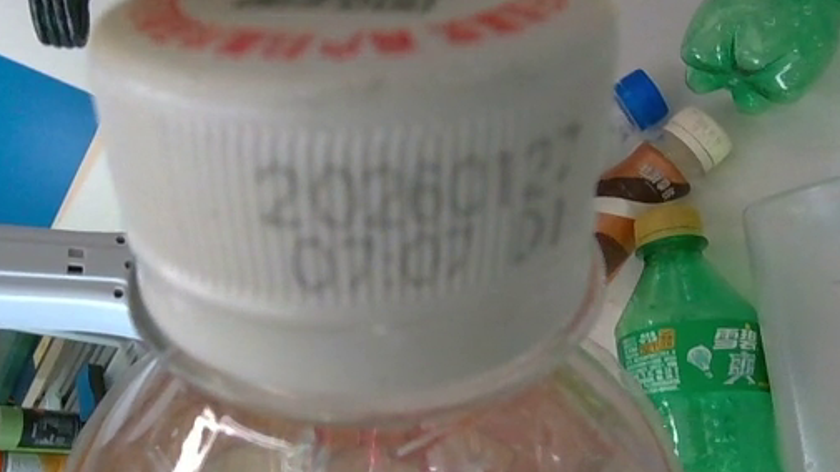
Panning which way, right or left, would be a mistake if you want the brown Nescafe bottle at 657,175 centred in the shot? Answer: Left
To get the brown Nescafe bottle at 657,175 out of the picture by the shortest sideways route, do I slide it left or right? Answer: Right
